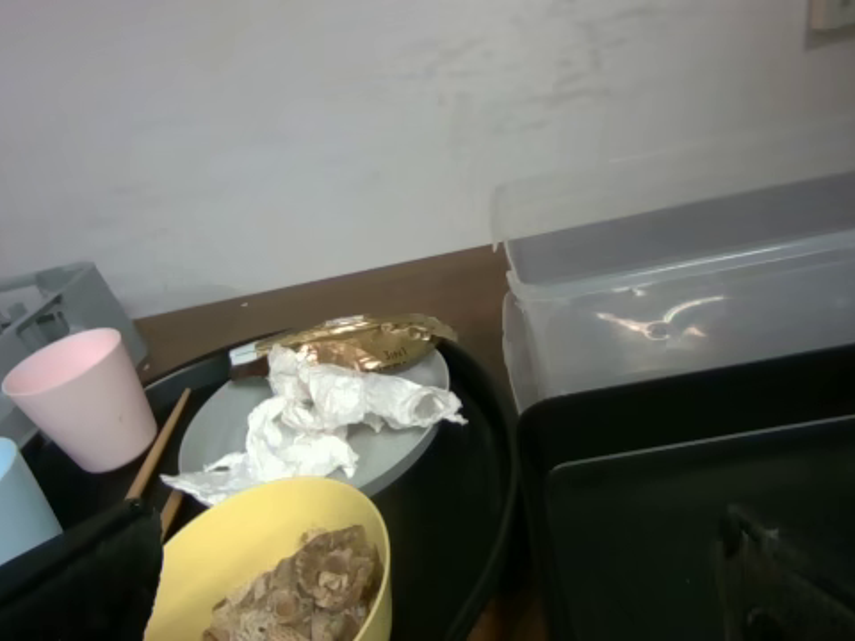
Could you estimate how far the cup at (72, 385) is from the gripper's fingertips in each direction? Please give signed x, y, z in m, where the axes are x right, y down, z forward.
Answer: (-0.234, 0.008, 0.277)
